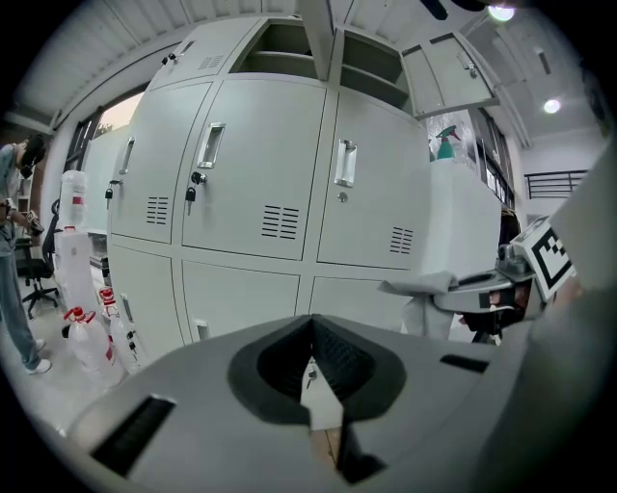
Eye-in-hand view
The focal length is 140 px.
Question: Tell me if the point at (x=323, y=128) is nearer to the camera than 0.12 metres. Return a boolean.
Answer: False

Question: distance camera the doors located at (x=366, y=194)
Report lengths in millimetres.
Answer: 300 millimetres

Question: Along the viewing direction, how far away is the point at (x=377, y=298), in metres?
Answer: 0.334 metres

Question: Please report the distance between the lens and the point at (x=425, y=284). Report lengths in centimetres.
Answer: 14.6 centimetres

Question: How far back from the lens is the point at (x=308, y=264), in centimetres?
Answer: 29.8 centimetres

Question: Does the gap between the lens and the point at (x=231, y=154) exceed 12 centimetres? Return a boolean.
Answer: True

